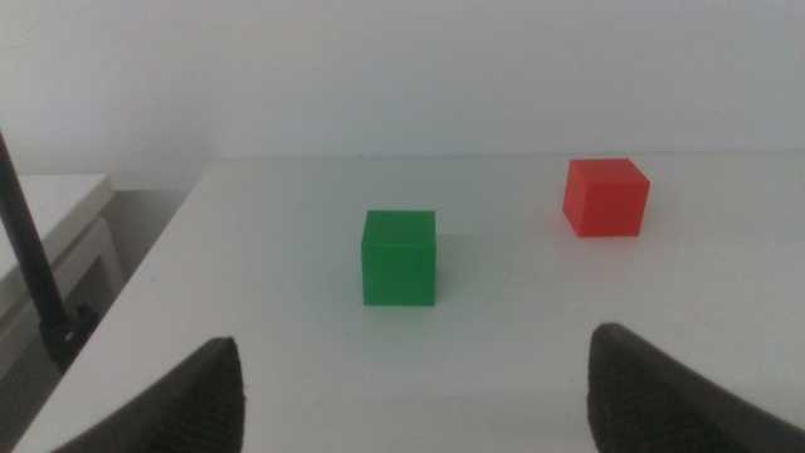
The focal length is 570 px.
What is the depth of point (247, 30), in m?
0.577
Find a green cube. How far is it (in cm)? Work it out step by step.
Pixel: (401, 257)
Edges: (398, 210), (398, 305)
Span in the image = 305 - 210 = 95 px
Physical span ~ 6.9 cm
Depth = focal length * physical span / span in the image = 570 * 6.9 / 95 = 41.4 cm
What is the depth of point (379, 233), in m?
0.394
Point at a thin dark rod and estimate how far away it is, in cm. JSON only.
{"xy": [27, 239], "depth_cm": 37.6}
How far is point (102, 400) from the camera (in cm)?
33.6
